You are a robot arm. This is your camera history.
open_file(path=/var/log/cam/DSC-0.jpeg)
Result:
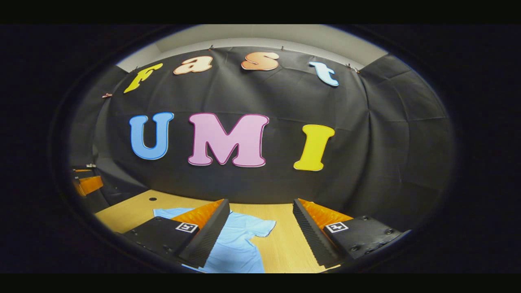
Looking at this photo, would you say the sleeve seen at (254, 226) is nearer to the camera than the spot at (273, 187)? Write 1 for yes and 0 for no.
1

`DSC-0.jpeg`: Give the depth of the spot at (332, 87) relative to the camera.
475 mm.

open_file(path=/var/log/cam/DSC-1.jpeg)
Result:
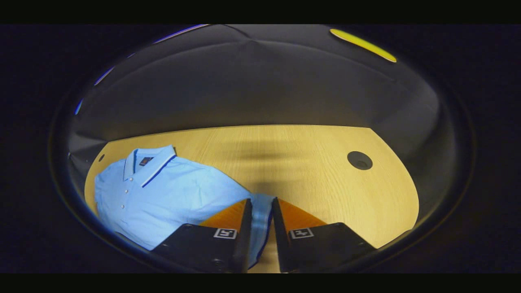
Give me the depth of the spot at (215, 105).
231 mm.

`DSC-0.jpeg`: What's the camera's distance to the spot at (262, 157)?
587 mm.

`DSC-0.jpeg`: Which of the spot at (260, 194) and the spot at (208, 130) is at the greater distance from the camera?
The spot at (260, 194).

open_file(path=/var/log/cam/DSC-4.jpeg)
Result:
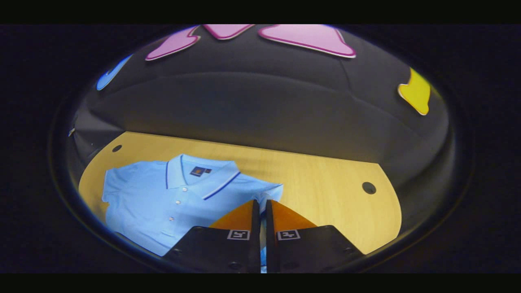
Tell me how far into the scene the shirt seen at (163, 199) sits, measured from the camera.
174 mm.

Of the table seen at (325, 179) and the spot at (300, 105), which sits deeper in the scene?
The table seen at (325, 179).

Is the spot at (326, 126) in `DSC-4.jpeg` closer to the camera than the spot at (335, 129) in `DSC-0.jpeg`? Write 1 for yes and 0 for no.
1

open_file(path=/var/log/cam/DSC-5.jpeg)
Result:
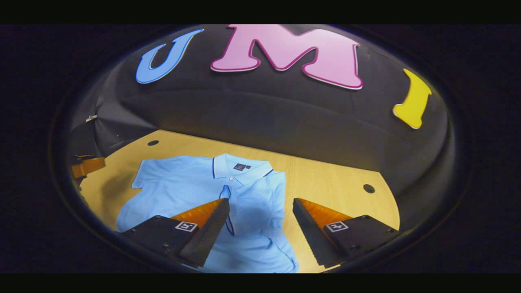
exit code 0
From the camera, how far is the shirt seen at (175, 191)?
240 mm.

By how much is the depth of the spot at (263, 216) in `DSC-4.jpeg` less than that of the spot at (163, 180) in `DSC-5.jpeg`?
153 mm.

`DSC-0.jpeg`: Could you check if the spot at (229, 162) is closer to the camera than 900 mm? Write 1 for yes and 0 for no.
1

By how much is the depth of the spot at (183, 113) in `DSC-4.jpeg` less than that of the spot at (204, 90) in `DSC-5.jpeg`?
44 mm.

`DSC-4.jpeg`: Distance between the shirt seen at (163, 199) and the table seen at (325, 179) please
394 mm.

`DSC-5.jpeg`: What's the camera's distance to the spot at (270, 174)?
347 mm.

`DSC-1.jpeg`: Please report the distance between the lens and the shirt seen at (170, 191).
148 mm.

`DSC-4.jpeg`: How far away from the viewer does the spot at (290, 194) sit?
243 mm.

